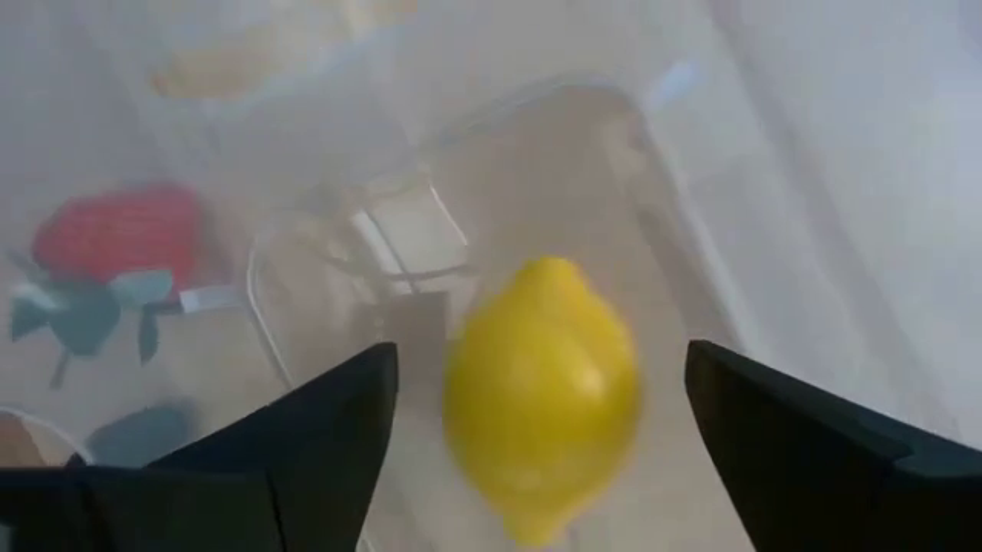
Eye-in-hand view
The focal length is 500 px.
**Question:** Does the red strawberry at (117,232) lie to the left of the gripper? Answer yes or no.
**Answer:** Yes

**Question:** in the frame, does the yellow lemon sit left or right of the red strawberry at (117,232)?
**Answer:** Right

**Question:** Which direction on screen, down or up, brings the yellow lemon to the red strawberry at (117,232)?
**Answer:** Up

